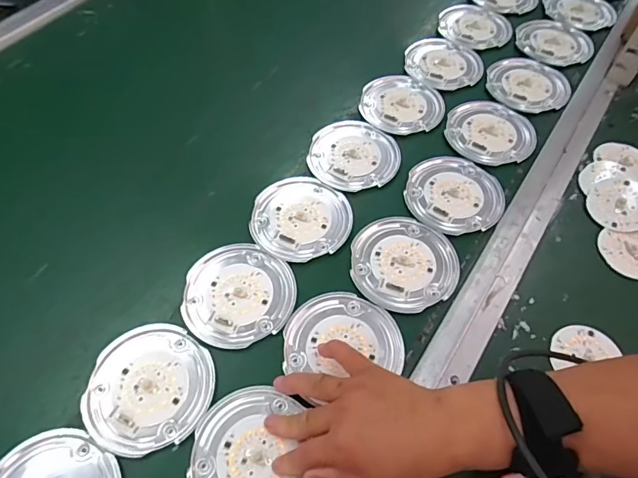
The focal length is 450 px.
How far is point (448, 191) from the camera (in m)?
0.48
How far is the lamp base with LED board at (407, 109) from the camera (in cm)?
56.5
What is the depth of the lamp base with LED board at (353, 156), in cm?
51.9
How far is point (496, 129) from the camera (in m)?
0.54
